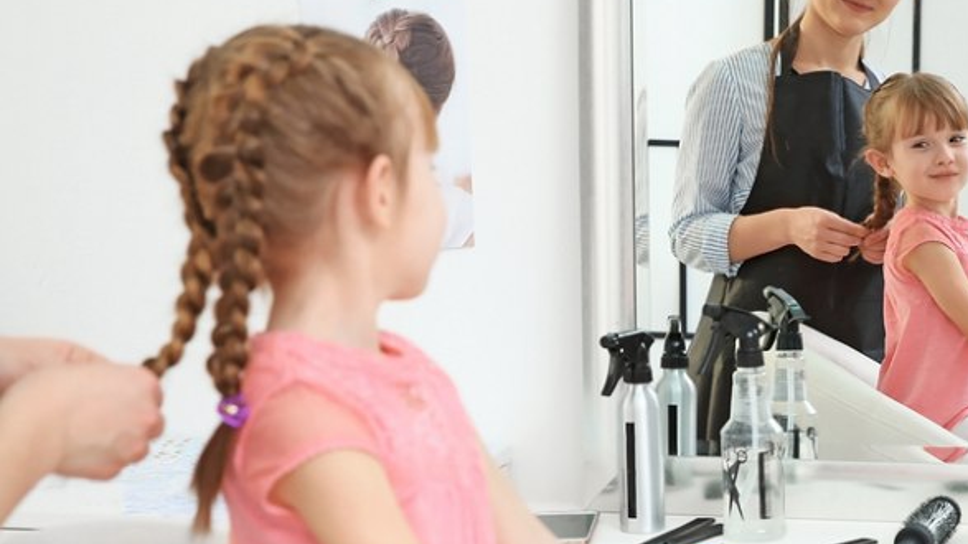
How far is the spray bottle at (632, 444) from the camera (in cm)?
158.0
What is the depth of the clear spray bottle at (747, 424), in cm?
156.2
